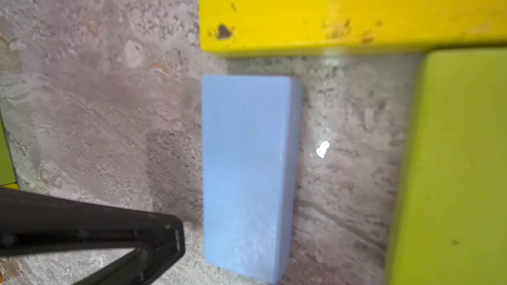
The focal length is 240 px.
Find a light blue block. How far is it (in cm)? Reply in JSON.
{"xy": [250, 105], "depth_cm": 6.7}
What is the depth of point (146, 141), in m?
0.10
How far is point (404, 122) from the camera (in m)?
0.07
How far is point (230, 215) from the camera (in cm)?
7.8
